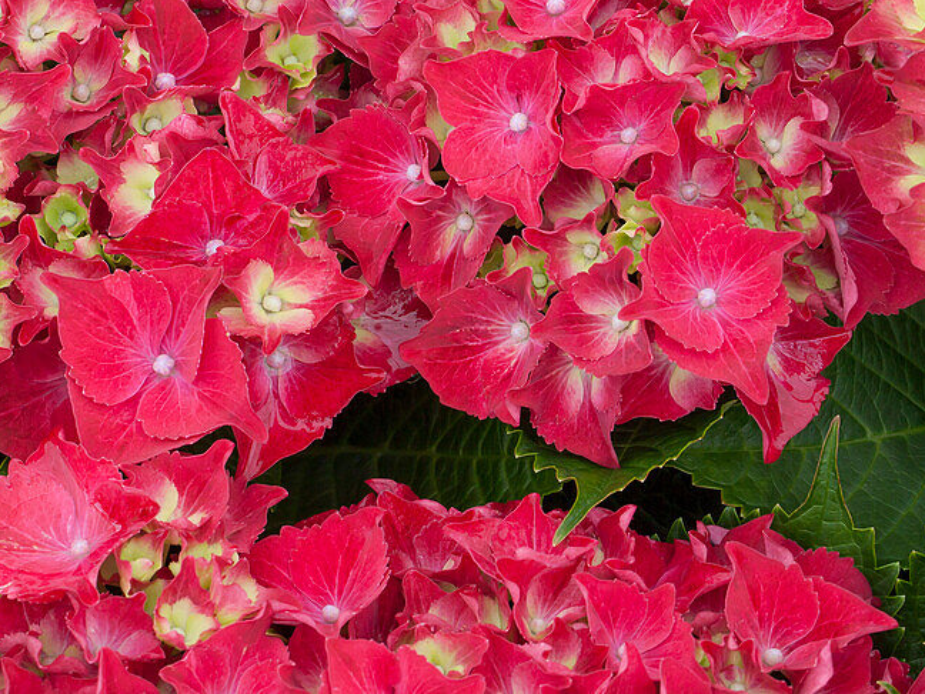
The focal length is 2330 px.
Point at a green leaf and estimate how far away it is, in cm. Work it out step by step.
Location: (406, 457)
Opposite edges: (261, 479), (557, 481)
Size in the image = √((557 − 261)² + (481 − 479)²) = 296 px
Real size ≈ 6.3 cm
Depth = focal length × real size ÷ size in the image = 2330 × 6.3 ÷ 296 = 49.6 cm
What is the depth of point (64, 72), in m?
0.438
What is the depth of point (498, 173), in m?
0.426
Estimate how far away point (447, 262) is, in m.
0.441
